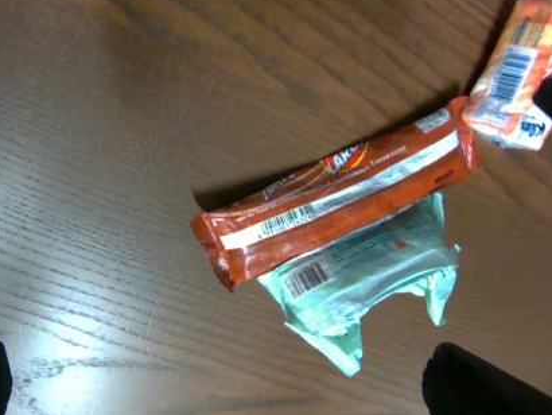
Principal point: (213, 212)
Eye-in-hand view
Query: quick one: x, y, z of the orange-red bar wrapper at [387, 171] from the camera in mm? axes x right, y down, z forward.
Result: (97, -23, 245)
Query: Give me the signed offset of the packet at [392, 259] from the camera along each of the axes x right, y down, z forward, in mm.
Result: (100, 26, 246)
